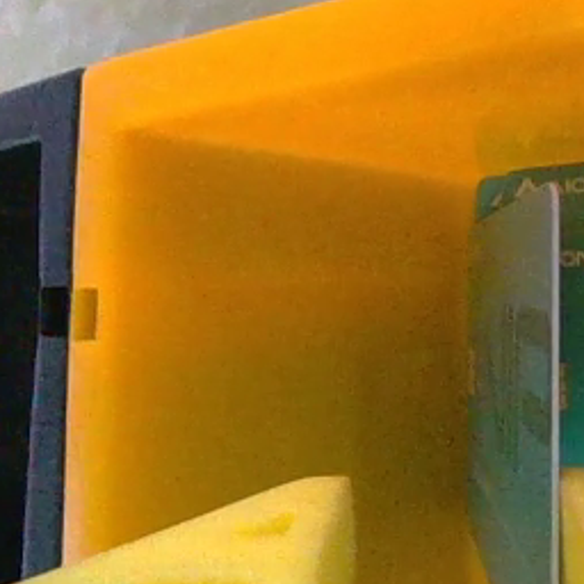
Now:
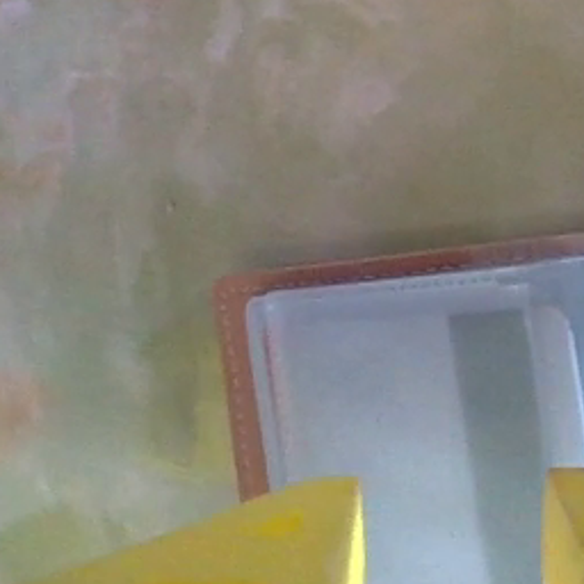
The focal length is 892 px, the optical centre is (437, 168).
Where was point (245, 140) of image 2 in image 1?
out of view
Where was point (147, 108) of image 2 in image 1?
out of view
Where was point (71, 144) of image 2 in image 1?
out of view
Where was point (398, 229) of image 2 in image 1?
out of view
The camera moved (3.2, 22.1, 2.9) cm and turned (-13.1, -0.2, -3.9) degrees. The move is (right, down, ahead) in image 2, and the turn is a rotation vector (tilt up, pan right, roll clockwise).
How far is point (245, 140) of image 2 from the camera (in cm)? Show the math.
Match in image 1: out of view, so can't triangulate
Depth by eye ≈ 17.0 cm
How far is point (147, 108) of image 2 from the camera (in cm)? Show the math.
Match in image 1: out of view, so can't triangulate
Depth by eye ≈ 18.9 cm
